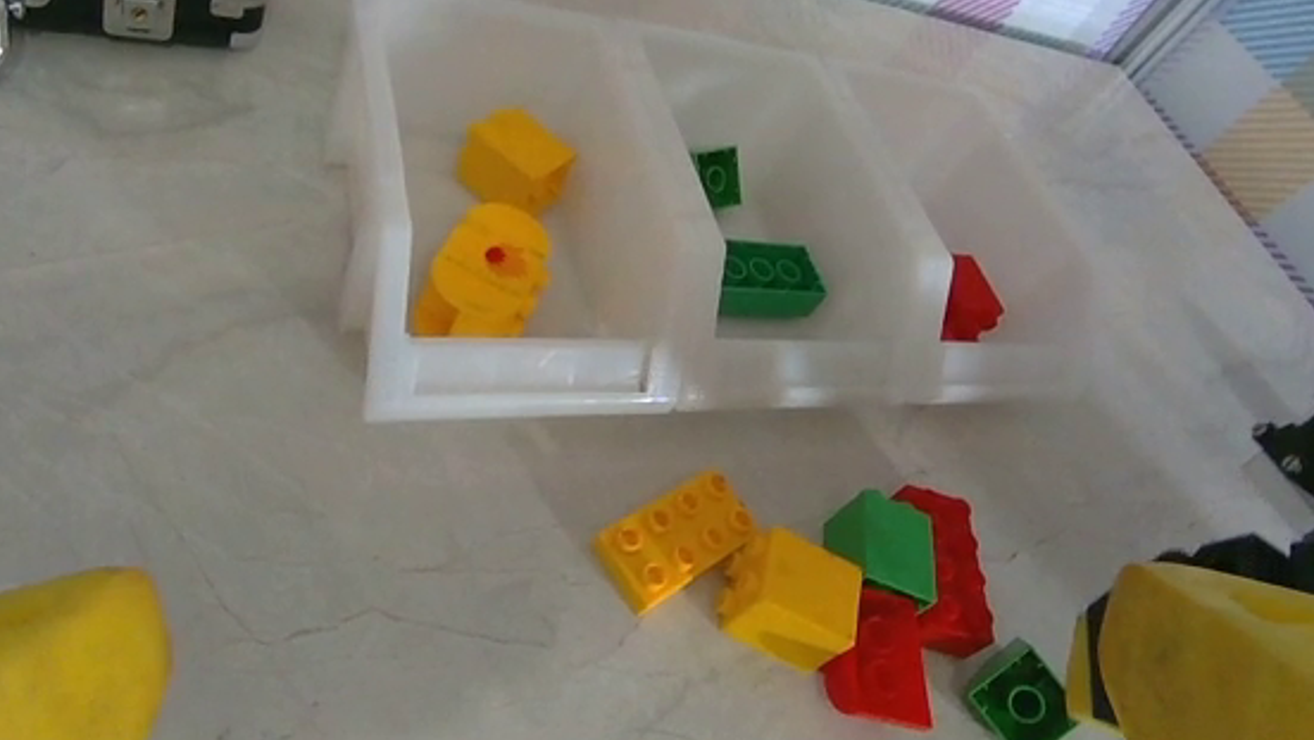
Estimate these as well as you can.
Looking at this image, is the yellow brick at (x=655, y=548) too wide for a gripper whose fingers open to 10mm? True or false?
True

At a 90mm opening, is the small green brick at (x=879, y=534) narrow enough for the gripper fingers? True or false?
True

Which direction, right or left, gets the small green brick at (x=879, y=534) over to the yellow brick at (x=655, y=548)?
Left

